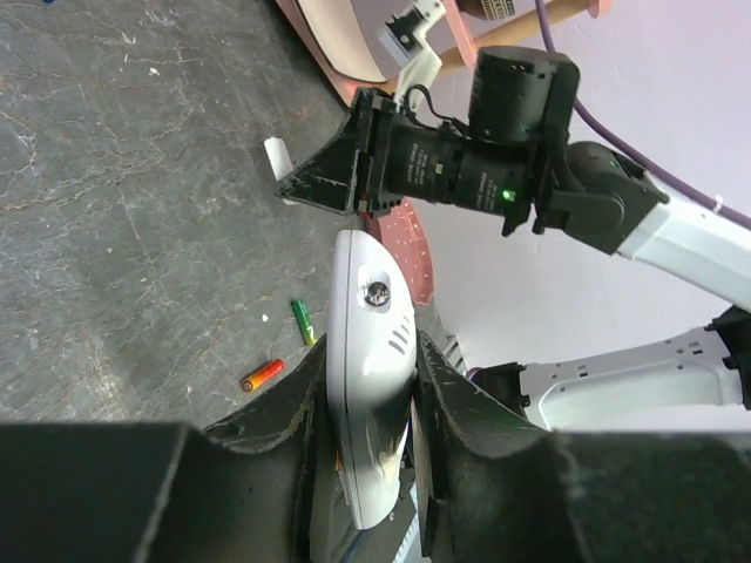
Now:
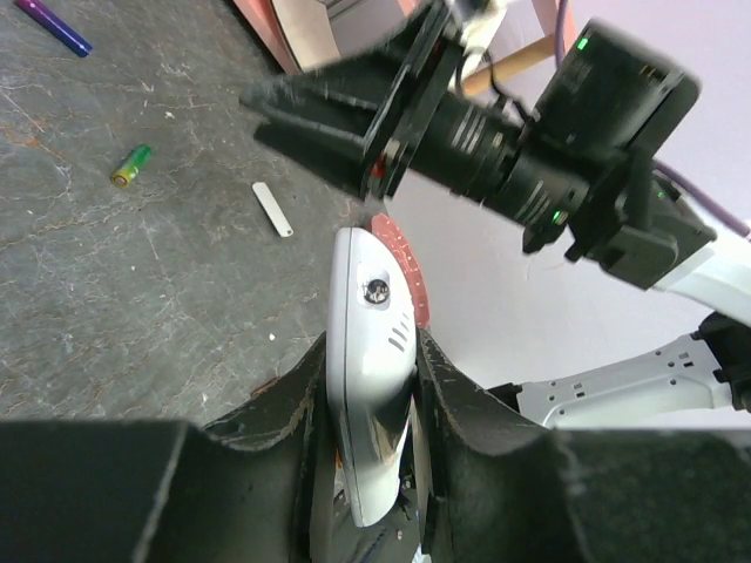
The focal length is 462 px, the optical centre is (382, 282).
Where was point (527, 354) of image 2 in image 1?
[531, 329]
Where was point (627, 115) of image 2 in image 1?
moved
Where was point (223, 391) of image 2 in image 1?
[210, 380]
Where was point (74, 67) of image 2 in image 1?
[39, 15]
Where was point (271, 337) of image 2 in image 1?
[264, 318]
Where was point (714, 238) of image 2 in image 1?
moved
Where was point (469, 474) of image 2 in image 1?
on the gripper
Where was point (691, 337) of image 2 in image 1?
[704, 328]
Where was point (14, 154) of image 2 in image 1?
out of view
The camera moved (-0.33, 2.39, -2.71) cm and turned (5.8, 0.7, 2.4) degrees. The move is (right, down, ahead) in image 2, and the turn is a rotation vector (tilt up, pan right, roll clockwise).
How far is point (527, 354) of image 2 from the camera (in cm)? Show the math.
Match in image 1: (531, 329)
Lens distortion: small
With the camera's turn undone = (531, 329) rotated by (-5.8, -0.7, -2.4) degrees = (530, 370)
Parallax in y = 370 - 354 = 16 px
Pixels from centre = 370 - 282 = 88 px
Depth = (focal length * move down - pixels from centre * move ahead) / parallax = (462 * 2.39 - 88 * (-2.71)) / 16 = (1104.18 - (-238.48)) / 16 = 1342.66 / 16 = 83.9 cm
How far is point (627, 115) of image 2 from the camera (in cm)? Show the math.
Match in image 1: it moved, so can't triangulate
Depth by eye ≈ 24.0 cm
